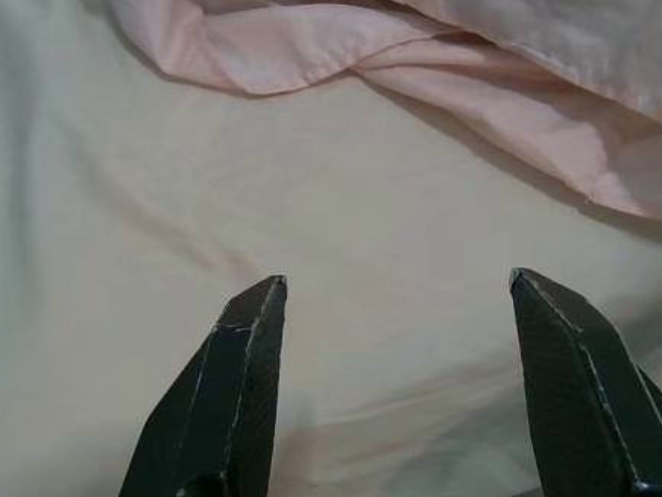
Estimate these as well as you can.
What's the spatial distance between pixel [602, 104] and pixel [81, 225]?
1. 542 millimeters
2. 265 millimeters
2
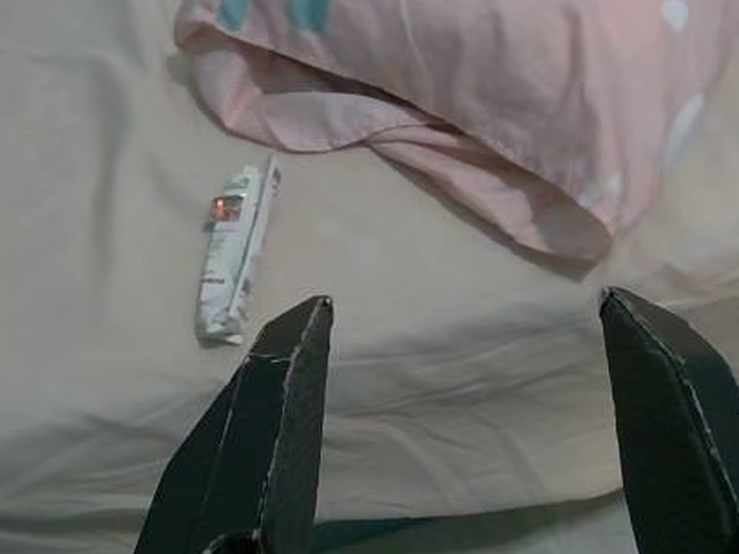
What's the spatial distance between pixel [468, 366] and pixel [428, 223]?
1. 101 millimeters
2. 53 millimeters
1
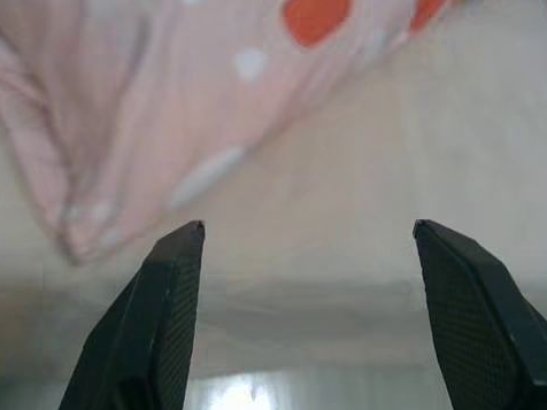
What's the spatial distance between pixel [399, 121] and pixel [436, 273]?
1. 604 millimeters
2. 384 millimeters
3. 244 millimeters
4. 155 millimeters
2
